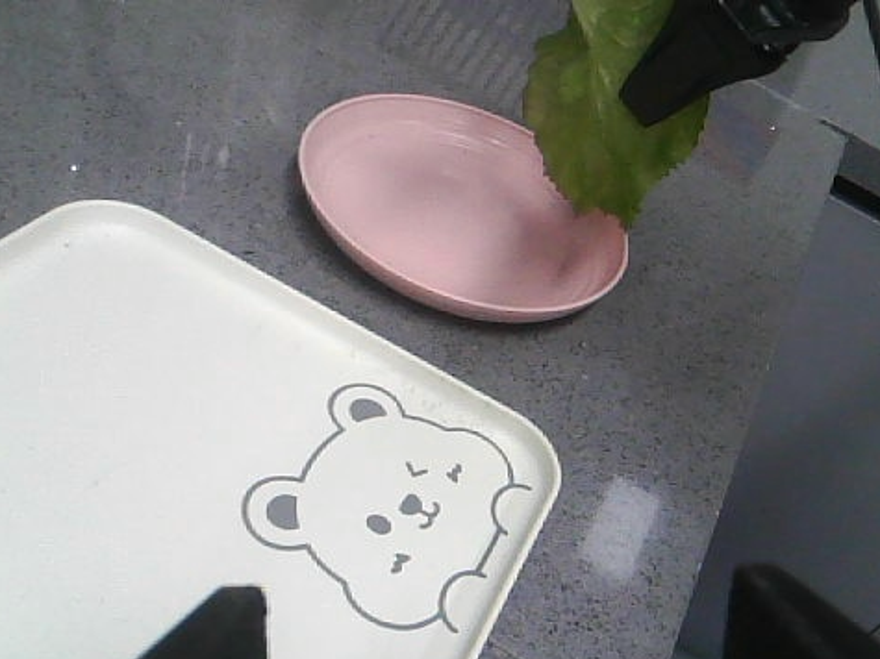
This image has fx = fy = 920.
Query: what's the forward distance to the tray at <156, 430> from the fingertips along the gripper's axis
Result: About 24.6 centimeters
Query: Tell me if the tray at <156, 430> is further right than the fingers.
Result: No
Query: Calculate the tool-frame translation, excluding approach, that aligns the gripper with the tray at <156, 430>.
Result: Left 13.1 centimeters, down 7.5 centimeters
